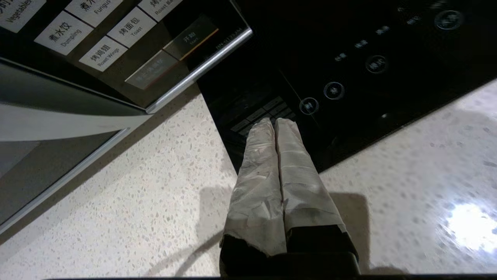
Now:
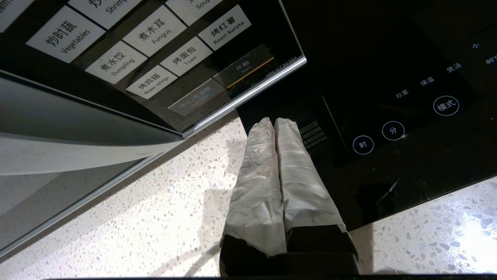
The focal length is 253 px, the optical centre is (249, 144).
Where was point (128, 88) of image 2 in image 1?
[80, 60]
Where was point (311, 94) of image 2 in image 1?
[263, 64]
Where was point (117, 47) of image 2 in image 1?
[61, 17]
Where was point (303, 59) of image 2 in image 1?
[249, 30]
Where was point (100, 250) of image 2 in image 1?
[81, 231]
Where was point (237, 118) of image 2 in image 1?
[200, 94]
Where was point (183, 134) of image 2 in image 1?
[146, 109]
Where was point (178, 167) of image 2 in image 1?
[148, 145]
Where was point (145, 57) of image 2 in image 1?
[91, 28]
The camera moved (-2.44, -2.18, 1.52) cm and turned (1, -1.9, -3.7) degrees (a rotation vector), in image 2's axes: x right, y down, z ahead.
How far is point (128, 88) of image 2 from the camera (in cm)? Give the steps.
Match in image 1: (80, 60)
Lens distortion: small
Without the rotation = (80, 60) rotated by (-1, 1.9, 3.7) degrees = (98, 56)
Disparity in y = 56 - 88 = -32 px
Pixels from centre = 56 - 144 = -88 px
Depth = (focal length * move down - pixels from centre * move ahead) / disparity = (253 * (-2.18) - (-88) * 1.52) / (-32) = (-551.54 - (-133.76)) / (-32) = -417.78 / (-32) = 13.1 cm
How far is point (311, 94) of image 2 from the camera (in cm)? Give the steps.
Match in image 1: (263, 64)
Lens distortion: small
Without the rotation = (263, 64) rotated by (-1, 1.9, 3.7) degrees = (276, 70)
Disparity in x = 276 - 311 = -35 px
Pixels from centre = 276 - 249 = 27 px
Depth = (focal length * move right - pixels from centre * move ahead) / disparity = (253 * (-2.44) - 27 * 1.52) / (-35) = (-617.32 - 41.04) / (-35) = -658.36 / (-35) = 18.8 cm
